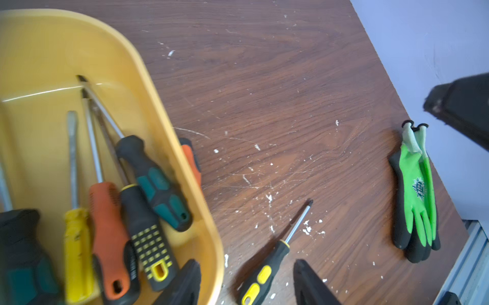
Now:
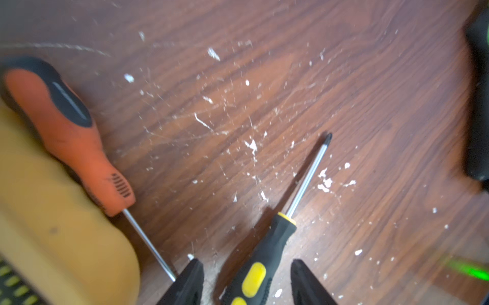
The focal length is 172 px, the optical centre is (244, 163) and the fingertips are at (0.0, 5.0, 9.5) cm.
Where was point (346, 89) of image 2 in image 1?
[322, 177]
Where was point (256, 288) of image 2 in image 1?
[265, 280]
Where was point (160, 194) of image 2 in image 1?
[218, 214]
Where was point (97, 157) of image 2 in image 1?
[200, 187]
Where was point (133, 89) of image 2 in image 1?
[216, 156]
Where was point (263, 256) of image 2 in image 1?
[270, 263]
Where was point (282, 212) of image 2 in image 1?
[282, 239]
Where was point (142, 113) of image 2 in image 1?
[218, 169]
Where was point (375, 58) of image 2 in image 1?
[339, 164]
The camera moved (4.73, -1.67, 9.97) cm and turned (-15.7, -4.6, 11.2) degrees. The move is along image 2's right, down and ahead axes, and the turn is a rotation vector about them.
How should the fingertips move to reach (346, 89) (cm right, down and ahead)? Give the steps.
In image 1: (322, 177)
Lens distortion: small, but non-square pixels can throw off triangulation
Depth ≈ 15.1 cm
Right of the camera ≈ 9.0 cm
Down from the camera ≈ -6.2 cm
From the fingertips = (right, down, depth) - fingertips = (9.0, -6.2, 15.1) - (0.0, 5.0, 9.5) = (9.0, -11.2, 5.6) cm
Between the fingers? no
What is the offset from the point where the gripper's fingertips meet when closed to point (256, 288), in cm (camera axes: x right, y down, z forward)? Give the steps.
In image 1: (265, 280)
Lens distortion: small
Corrected for the turn = (265, 280) rotated by (15.7, 4.6, -11.2) degrees = (291, 216)
Parallax in y = 216 - 288 = -72 px
Pixels from centre = 216 - 163 = 53 px
Depth = (focal length * move down - pixels from centre * move ahead) / parallax = (172 * (-1.67) - 53 * 9.97) / (-72) = (-287.24 - 528.41) / (-72) = -815.65 / (-72) = 11.3 cm
Right of the camera ≈ 0.8 cm
Down from the camera ≈ 7.7 cm
From the fingertips = (right, down, depth) - fingertips = (0.8, 7.7, 11.3) - (0.0, 5.0, 9.5) = (0.8, 2.7, 1.8) cm
Between the fingers? no
